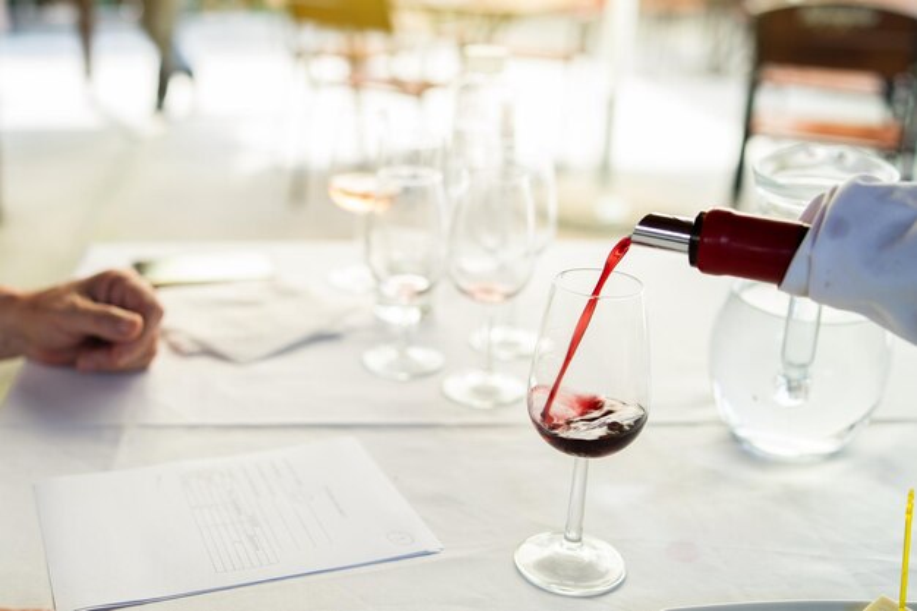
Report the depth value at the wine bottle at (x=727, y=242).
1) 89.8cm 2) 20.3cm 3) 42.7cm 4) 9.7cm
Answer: 1
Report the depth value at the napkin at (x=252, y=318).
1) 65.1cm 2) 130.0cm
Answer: 2
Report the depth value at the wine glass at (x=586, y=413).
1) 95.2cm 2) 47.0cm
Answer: 1
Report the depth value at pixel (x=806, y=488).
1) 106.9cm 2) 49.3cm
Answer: 1
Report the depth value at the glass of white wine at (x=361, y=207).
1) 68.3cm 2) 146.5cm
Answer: 2
